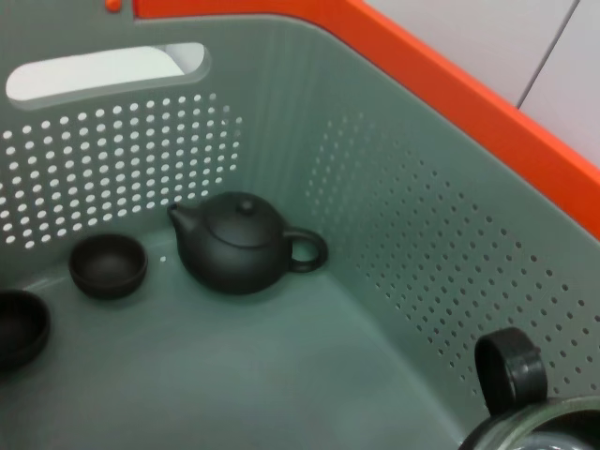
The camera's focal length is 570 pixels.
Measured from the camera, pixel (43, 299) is 36.8 cm away.
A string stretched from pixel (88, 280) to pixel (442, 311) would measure 22.7 cm.
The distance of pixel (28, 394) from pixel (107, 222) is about 11.8 cm.
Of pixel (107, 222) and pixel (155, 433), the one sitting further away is pixel (107, 222).
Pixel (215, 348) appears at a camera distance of 37.2 cm.
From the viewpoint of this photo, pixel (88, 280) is 36.7 cm away.
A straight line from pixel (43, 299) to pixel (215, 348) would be 11.4 cm long.
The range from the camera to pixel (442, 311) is 36.1 cm.
